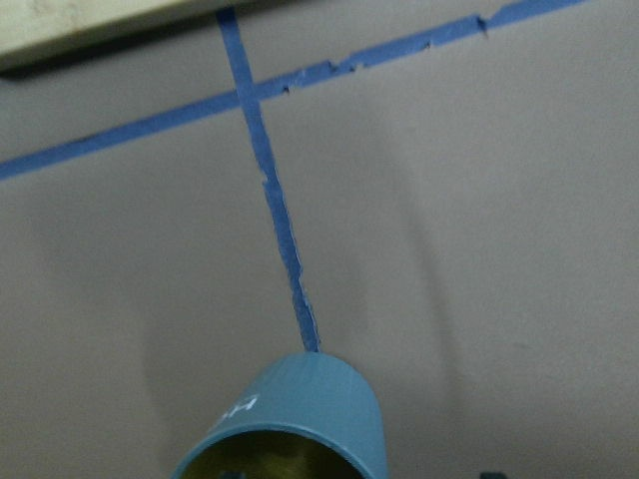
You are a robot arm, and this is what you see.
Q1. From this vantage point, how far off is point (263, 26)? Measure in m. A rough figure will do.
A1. 0.25 m from the camera.

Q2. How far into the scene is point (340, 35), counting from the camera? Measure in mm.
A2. Roughly 241 mm from the viewpoint.

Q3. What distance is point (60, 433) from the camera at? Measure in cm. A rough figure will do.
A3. About 26 cm.

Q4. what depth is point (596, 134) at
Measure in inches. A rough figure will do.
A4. It's about 9 in away.

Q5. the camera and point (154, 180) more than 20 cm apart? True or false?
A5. True

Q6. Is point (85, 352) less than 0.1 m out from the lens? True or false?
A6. False

